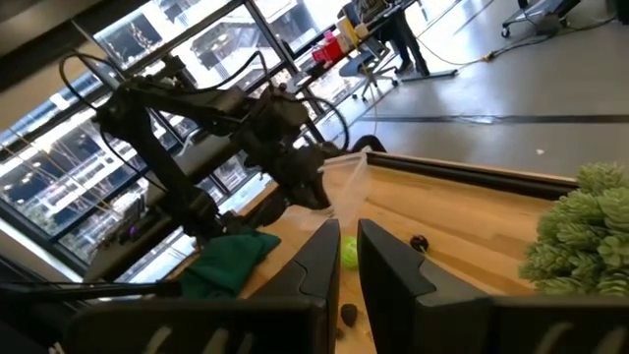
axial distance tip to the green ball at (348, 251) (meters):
0.35
